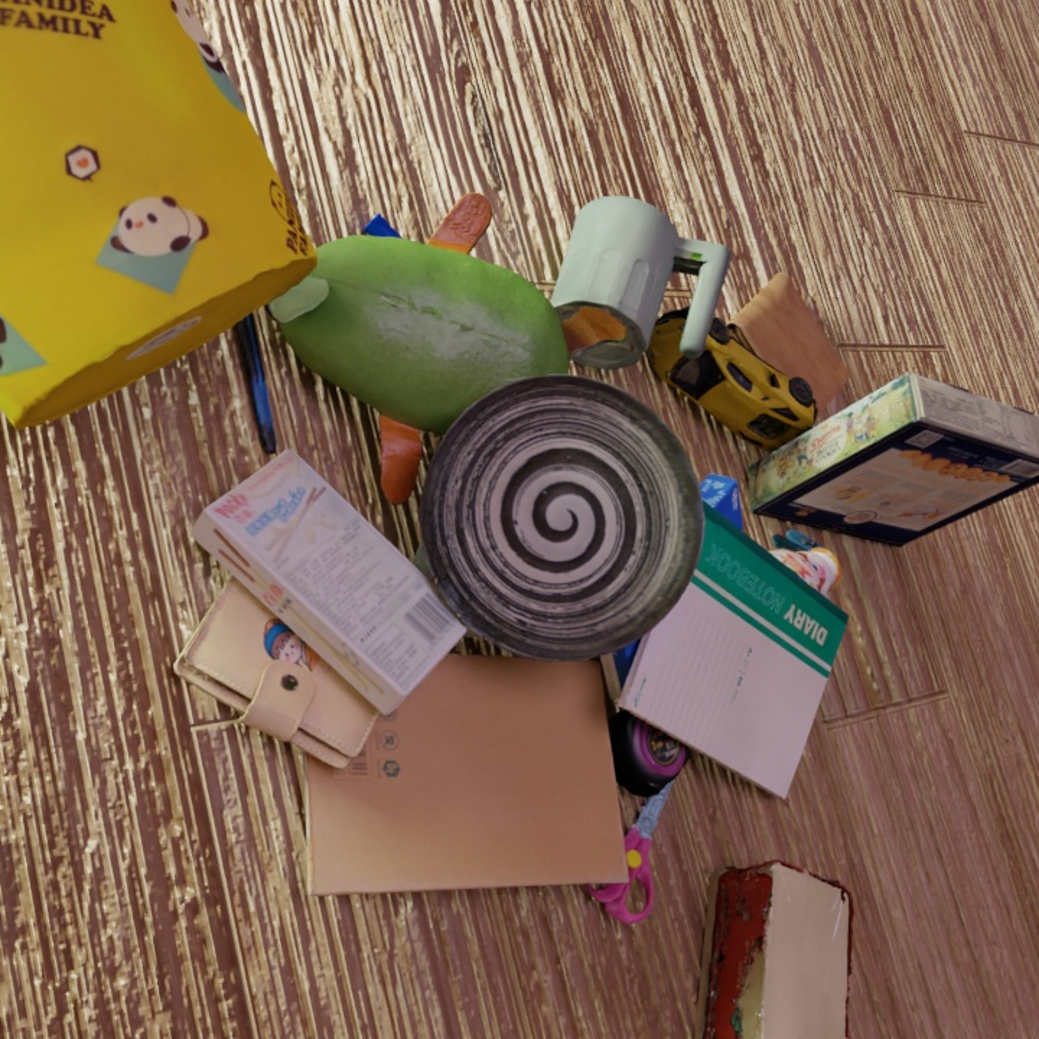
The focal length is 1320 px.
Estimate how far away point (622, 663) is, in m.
0.892
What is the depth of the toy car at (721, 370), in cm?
104.5
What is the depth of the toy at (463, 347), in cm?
86.8
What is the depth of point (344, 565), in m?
0.768
